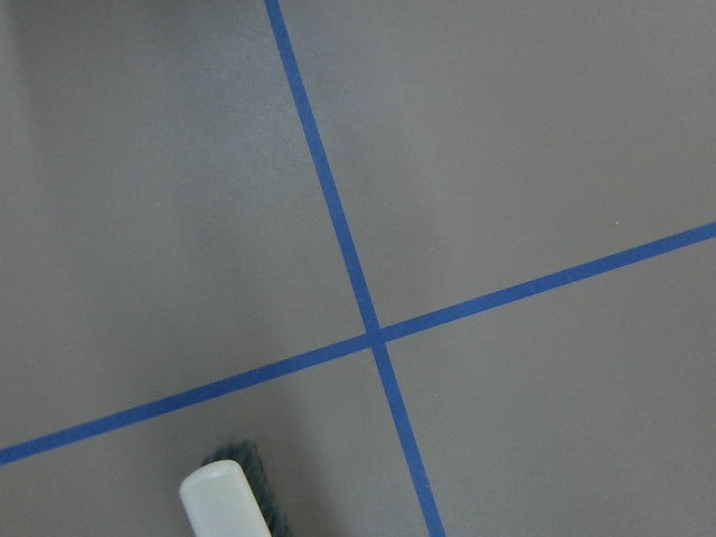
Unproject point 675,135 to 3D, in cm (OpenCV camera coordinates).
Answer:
(22.4, -9.3, 36.7)

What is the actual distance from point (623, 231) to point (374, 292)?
179 millimetres

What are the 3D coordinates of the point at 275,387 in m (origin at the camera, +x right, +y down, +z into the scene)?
(-0.056, 0.081, 0.348)

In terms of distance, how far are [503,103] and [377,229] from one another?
128mm

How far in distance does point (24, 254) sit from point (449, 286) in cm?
29.3

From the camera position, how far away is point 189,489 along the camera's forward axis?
0.287 m

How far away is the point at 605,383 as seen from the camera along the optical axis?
0.350 metres

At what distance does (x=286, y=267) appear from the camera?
356 mm

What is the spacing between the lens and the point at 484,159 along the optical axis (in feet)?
1.193

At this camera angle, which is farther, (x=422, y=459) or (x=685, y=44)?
(x=685, y=44)

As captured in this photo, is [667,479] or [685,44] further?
[685,44]

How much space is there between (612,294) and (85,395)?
0.364 m

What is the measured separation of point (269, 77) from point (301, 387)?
21.8cm

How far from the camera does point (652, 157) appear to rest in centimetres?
36.5

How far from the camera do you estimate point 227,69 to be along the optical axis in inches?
14.46

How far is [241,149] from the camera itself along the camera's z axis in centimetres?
36.3

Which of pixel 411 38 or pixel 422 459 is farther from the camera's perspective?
pixel 411 38

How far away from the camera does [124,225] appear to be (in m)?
0.357

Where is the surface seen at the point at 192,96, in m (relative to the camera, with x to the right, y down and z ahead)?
(-0.118, -0.120, 0.365)

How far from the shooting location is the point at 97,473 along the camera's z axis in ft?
1.122

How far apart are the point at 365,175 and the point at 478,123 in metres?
0.088
